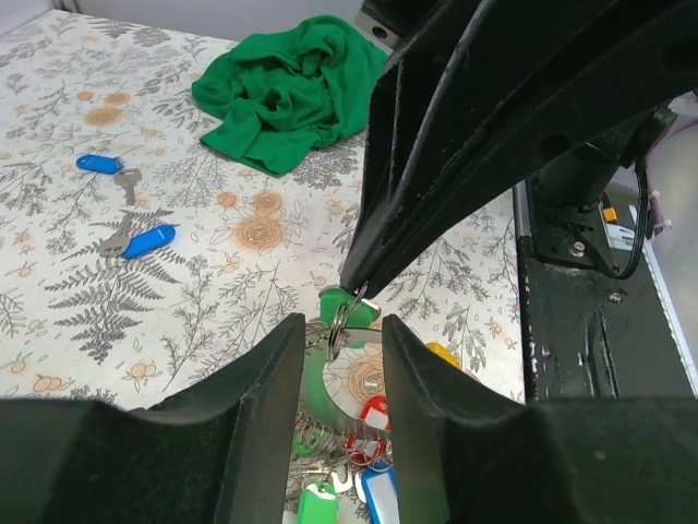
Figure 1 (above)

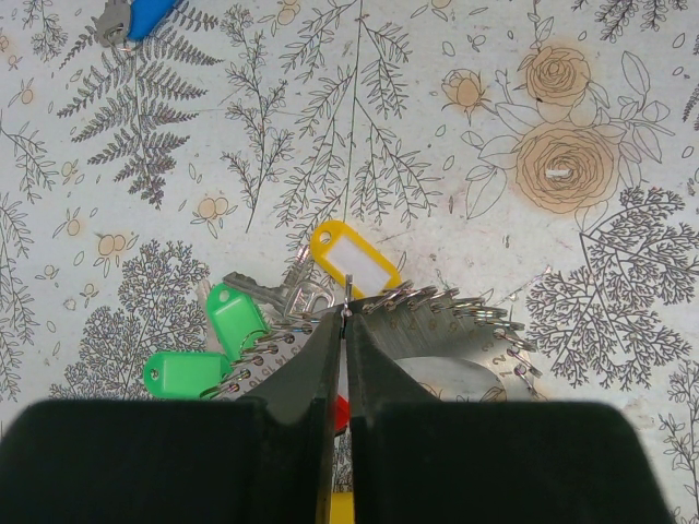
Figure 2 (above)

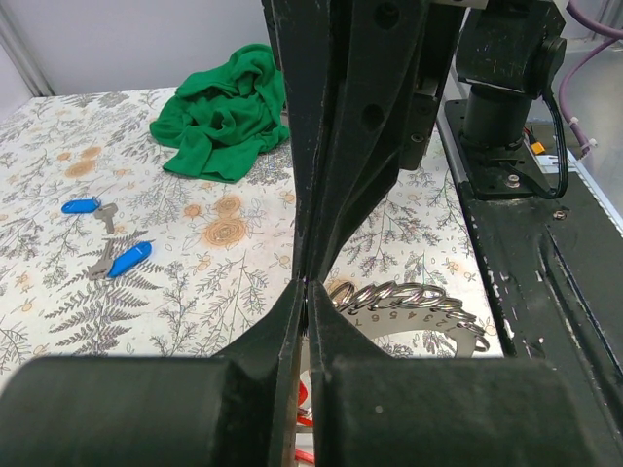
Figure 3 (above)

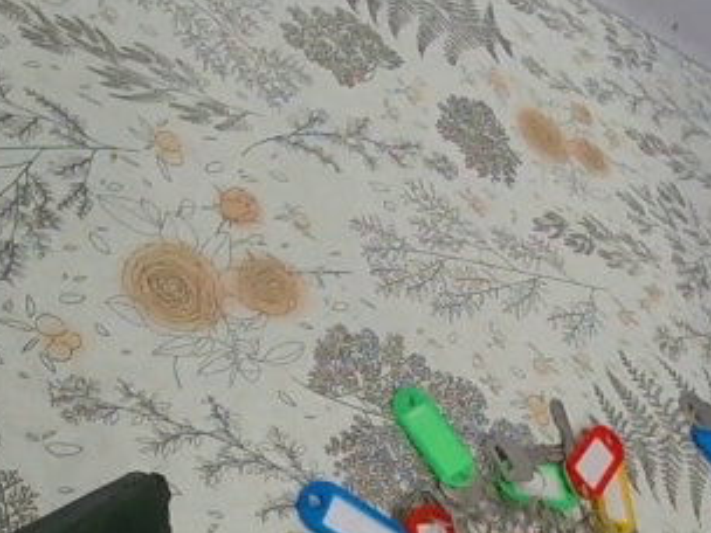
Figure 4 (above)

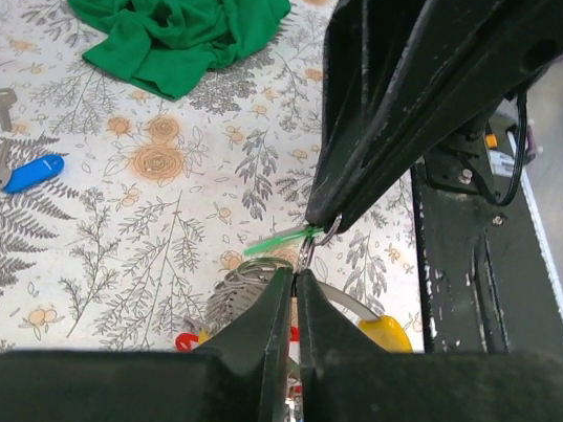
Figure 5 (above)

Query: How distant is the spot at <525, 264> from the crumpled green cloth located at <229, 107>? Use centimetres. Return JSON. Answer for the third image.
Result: {"estimate_cm": 38.3}
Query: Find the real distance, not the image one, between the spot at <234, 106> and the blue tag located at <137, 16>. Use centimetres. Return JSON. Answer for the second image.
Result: {"estimate_cm": 8.0}
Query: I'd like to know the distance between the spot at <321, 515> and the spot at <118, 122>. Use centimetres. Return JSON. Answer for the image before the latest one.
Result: {"estimate_cm": 17.7}
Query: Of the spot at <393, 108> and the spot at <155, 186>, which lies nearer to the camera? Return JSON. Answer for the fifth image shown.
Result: {"estimate": "spot at <393, 108>"}
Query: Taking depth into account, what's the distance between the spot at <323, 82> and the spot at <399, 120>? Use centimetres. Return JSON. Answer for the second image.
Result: {"estimate_cm": 4.3}
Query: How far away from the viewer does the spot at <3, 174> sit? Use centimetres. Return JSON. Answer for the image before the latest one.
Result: {"estimate_cm": 34.4}
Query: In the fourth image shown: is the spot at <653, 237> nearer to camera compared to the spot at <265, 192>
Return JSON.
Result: {"estimate": false}
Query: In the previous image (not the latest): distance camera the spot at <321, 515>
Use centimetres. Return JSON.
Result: {"estimate_cm": 32.7}
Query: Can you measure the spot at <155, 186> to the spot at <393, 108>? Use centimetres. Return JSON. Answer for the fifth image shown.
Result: {"estimate_cm": 26.8}
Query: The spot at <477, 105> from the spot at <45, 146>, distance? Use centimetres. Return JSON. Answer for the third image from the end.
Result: {"estimate_cm": 59.3}
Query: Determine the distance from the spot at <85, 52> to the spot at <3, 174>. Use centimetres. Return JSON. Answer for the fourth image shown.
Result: {"estimate_cm": 7.7}
